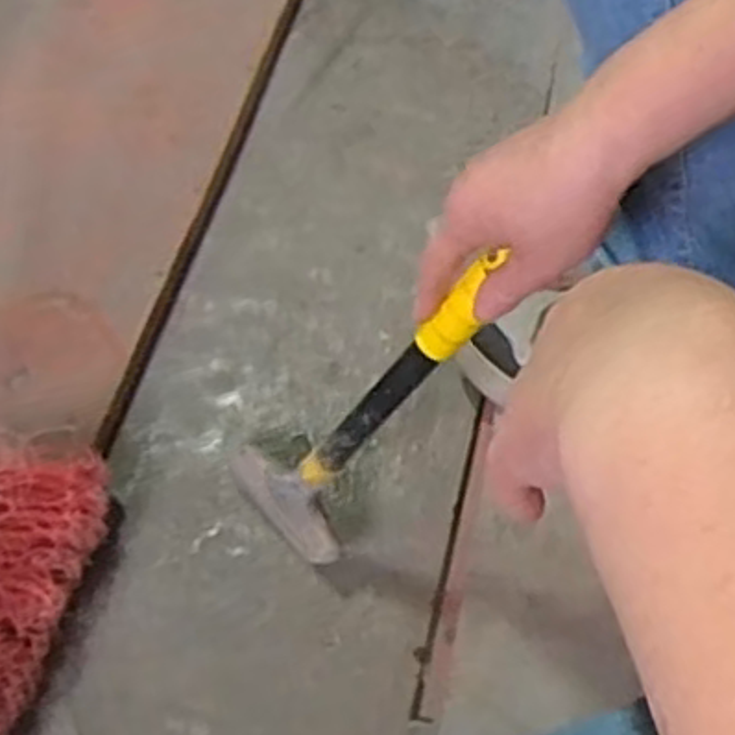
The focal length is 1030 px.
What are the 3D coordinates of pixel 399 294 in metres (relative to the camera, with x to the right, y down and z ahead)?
(0.025, -0.056, 0.794)

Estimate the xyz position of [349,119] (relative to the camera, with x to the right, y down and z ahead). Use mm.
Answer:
(-14, -212, 894)

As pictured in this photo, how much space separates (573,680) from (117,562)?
0.31 m

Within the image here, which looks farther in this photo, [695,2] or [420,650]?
[420,650]

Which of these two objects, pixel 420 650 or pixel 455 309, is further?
pixel 420 650

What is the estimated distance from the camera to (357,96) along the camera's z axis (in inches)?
35.59

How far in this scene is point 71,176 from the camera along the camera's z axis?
842mm

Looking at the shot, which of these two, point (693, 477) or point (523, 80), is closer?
point (693, 477)

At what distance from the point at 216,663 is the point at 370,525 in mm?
133

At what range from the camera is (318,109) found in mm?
896

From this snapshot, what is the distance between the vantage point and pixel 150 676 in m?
0.64

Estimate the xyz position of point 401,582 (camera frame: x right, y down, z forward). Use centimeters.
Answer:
(2.3, 14.2, 67.2)

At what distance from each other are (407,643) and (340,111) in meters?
0.47

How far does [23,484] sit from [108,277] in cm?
20.9

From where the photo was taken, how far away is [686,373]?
210 mm

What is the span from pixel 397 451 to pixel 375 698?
170mm

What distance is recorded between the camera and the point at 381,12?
3.148 ft

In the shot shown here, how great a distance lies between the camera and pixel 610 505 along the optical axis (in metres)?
0.21

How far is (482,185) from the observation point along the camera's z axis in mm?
457

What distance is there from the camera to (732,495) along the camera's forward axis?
19.3 cm

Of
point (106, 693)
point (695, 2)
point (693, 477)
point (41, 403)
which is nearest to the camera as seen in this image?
point (693, 477)

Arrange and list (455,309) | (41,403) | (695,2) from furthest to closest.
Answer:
(41,403), (455,309), (695,2)

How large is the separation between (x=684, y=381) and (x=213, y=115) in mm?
736
